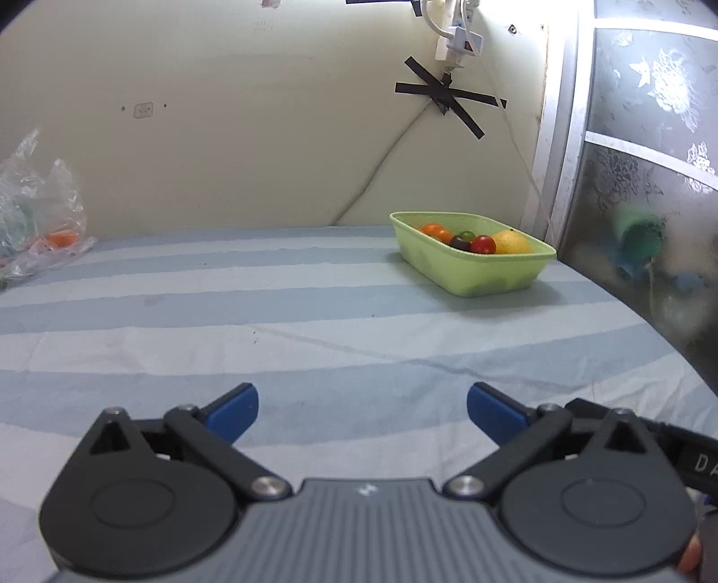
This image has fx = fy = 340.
Estimate the true distance between point column 298, row 319 and point column 362, row 132. Give it in mm.
=> 369 mm
Need to know if point column 166, row 159 is further from the camera than point column 298, row 319.
=> Yes
How far back from the lens is point column 395, row 541 in mm?
=> 46 mm
